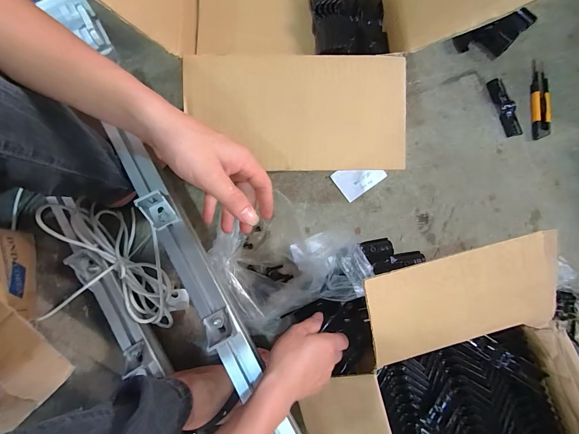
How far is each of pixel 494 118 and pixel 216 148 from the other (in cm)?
63.6

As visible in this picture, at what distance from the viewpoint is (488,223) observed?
1.927 feet

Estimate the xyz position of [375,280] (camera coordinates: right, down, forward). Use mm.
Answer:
(105, 78, 368)

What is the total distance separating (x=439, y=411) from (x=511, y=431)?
11.2 cm

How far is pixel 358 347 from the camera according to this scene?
502mm

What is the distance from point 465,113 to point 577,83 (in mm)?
263

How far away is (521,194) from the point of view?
607mm

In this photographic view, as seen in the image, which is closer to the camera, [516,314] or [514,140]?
[516,314]

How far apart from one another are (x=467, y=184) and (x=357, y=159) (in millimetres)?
383

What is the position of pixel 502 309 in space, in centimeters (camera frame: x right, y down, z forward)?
(29.1, 12.7, 40.9)

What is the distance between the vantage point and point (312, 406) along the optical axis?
44.5 centimetres

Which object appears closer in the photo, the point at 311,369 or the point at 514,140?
the point at 311,369

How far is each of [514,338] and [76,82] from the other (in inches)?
26.12

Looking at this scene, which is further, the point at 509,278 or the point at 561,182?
the point at 561,182

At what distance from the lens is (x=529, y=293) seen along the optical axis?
407 millimetres

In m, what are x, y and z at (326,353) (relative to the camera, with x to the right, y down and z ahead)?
(0.047, 0.174, 0.382)

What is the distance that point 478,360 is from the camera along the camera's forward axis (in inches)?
18.28

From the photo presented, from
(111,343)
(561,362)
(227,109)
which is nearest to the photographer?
(227,109)

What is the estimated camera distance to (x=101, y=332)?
53.2cm

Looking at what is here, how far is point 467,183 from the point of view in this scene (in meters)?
0.61

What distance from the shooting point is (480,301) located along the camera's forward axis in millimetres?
402

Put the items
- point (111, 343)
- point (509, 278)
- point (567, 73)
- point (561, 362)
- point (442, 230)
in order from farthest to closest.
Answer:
point (567, 73) → point (442, 230) → point (111, 343) → point (561, 362) → point (509, 278)

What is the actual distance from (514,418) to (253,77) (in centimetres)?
61.0
